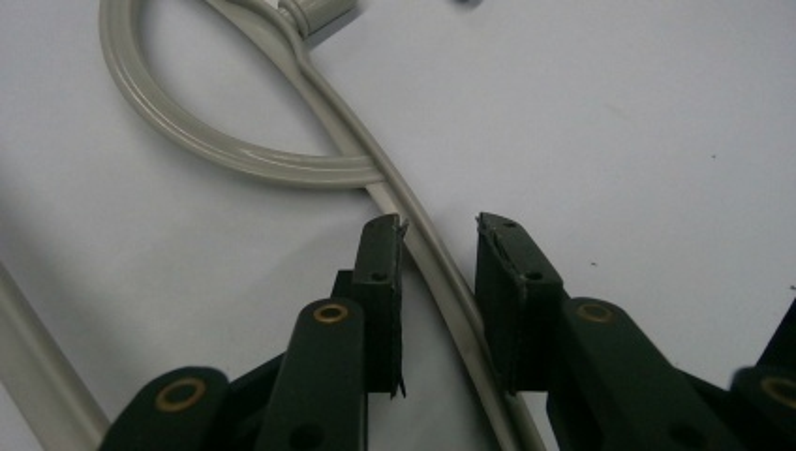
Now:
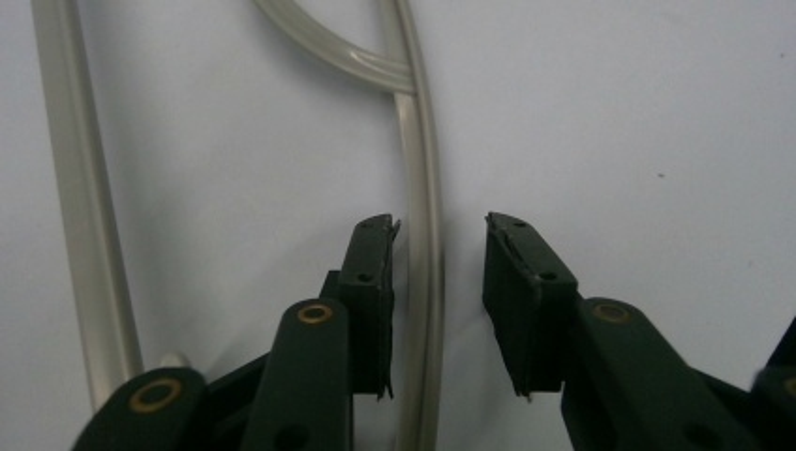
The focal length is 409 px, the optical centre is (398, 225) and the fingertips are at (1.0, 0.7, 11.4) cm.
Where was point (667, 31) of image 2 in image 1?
[611, 121]
